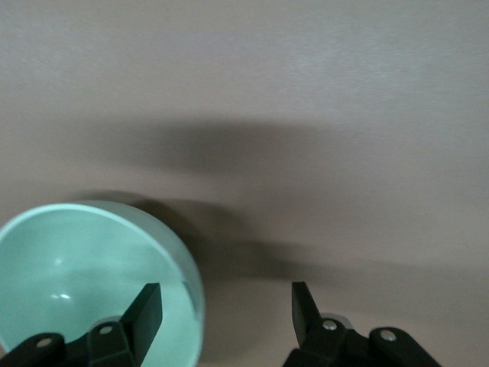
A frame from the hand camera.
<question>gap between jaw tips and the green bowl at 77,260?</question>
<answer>The gap is 0.12 meters.</answer>
